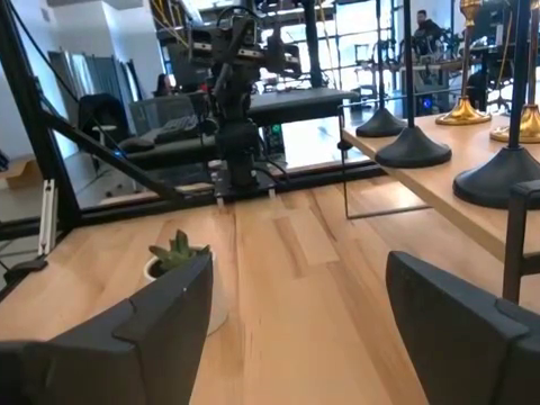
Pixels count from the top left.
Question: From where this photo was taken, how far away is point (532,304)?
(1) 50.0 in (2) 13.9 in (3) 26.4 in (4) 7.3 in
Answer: 2

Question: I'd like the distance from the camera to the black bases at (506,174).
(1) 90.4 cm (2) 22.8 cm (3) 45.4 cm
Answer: 2

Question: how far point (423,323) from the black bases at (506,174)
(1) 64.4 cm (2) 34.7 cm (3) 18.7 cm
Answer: 3

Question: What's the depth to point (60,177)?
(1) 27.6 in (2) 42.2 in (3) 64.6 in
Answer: 1

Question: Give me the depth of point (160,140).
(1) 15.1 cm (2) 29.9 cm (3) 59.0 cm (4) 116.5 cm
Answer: 4

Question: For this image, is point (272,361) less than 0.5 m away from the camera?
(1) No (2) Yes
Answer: 2

